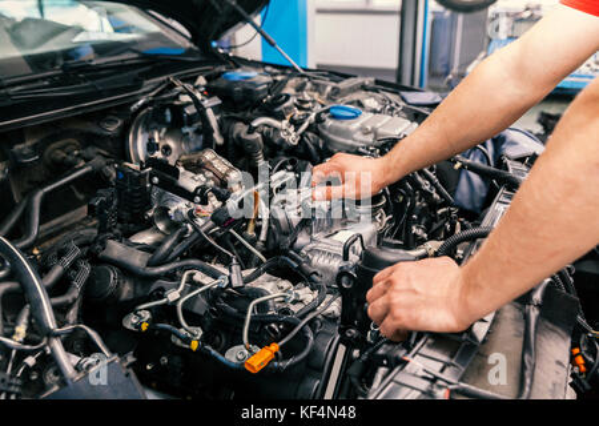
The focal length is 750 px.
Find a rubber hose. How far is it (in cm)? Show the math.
Pixel: (462, 238)
Edge pixels: (437, 250), (490, 226)
Apparent size = √((490 - 437)² + (250 - 226)²) = 58 px
Actual size ≈ 7.1 cm
Depth = focal length · actual size / apparent size = 750 · 7.1 / 58 = 91.8 cm
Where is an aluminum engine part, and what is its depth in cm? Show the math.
Pixel: (362, 131)
Edge pixels: (321, 135), (415, 124)
Apparent size = √((415 - 321)² + (135 - 124)²) = 95 px
Actual size ≈ 15.7 cm
Depth = focal length · actual size / apparent size = 750 · 15.7 / 95 = 123.9 cm
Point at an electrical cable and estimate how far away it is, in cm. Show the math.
Pixel: (306, 321)
Edge pixels: (278, 345), (338, 296)
Apparent size = √((338 - 278)² + (345 - 296)²) = 77 px
Actual size ≈ 8.9 cm
Depth = focal length · actual size / apparent size = 750 · 8.9 / 77 = 86.7 cm
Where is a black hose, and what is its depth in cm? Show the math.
Pixel: (163, 268)
Edge pixels: (99, 257), (225, 273)
Apparent size = √((225 - 99)² + (273 - 257)²) = 127 px
Actual size ≈ 16.3 cm
Depth = focal length · actual size / apparent size = 750 · 16.3 / 127 = 96.3 cm
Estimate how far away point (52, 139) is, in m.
1.110
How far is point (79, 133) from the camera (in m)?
1.152
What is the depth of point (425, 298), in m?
0.776
